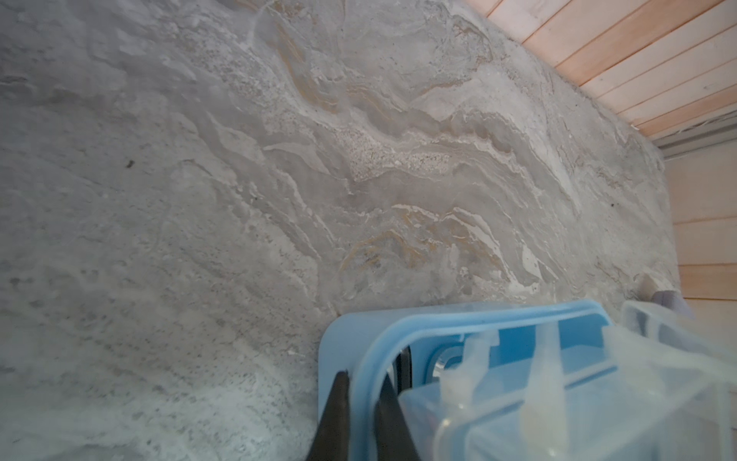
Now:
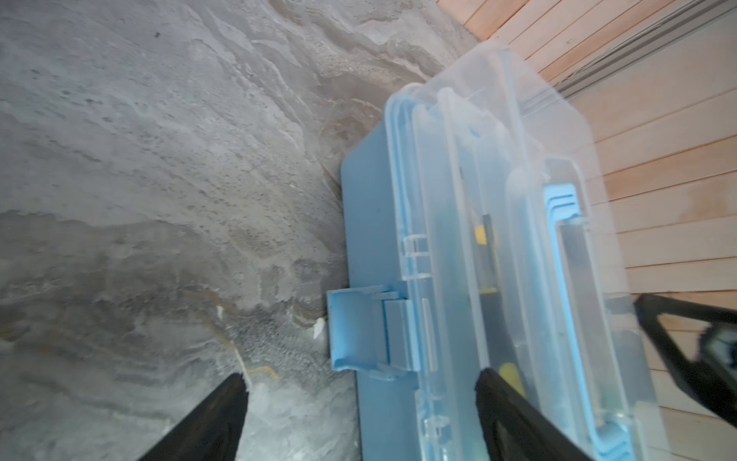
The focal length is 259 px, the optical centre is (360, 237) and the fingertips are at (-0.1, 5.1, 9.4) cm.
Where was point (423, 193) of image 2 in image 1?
out of view
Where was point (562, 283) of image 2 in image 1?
out of view
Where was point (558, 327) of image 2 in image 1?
out of view
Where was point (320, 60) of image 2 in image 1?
[356, 158]
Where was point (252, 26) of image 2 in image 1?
[268, 126]
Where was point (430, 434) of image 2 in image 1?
out of view
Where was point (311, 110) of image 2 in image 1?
[334, 233]
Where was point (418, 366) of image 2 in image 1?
out of view
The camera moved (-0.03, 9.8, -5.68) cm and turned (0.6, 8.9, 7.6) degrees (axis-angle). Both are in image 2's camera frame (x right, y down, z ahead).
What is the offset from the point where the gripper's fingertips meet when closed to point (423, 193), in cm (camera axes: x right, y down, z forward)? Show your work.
Same point in image 1: out of view, so can't triangulate
Depth by eye ≈ 14.3 cm
Right of the camera = (x - centre x) · depth / focal length = (423 - 360) · 14.3 / 259 = 3.5 cm
Down from the camera = (y - centre y) · depth / focal length = (193 - 237) · 14.3 / 259 = -2.4 cm
From the fingertips = (right, down, depth) - fingertips = (3.5, -2.4, 14.3) - (-0.1, 5.1, 9.4) = (3.6, -7.5, 4.9) cm
Between the fingers? no
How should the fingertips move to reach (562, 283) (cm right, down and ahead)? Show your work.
Same point in image 1: out of view, so can't triangulate
Depth by eye ≈ 11.2 cm
Right of the camera ≈ 8.8 cm
Down from the camera ≈ 1.8 cm
From the fingertips = (right, down, depth) - fingertips = (8.8, 1.8, 11.2) - (-0.1, 5.1, 9.4) = (8.9, -3.3, 1.8) cm
Between the fingers? no
